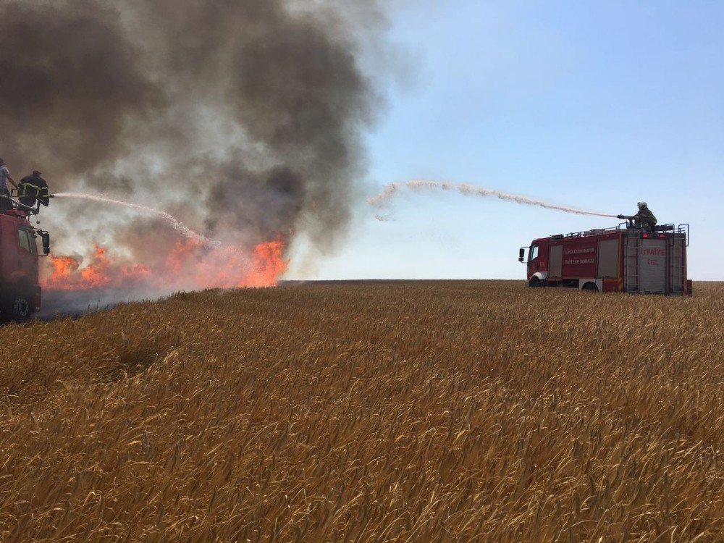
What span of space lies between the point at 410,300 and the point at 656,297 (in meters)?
10.6

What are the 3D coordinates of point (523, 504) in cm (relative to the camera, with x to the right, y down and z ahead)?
(97, 139, 316)

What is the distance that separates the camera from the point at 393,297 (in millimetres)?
23203

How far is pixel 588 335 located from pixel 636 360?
298 cm

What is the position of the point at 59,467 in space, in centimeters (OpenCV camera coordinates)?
(-196, 126, 342)

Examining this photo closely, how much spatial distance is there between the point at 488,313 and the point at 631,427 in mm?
10309

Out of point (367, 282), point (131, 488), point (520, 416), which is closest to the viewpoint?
point (131, 488)

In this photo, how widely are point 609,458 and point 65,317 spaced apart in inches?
498

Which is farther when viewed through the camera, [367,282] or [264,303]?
[367,282]

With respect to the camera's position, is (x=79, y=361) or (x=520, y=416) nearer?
(x=520, y=416)

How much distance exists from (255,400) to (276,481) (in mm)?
2178

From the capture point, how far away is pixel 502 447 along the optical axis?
13.8ft

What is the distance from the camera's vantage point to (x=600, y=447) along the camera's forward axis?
4121 mm

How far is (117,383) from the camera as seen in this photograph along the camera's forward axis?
20.3 ft

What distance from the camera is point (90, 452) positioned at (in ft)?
12.2

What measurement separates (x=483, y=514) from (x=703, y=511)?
1.42m

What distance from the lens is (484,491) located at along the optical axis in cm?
332

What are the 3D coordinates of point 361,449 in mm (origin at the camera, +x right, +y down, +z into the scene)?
(-3, 1326, 3945)

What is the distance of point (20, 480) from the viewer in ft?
10.6

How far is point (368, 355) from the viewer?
791cm

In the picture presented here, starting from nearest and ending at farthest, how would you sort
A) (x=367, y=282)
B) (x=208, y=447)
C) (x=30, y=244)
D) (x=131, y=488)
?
(x=131, y=488) < (x=208, y=447) < (x=30, y=244) < (x=367, y=282)

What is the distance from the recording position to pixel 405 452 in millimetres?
4016

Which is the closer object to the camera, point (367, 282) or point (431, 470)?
point (431, 470)
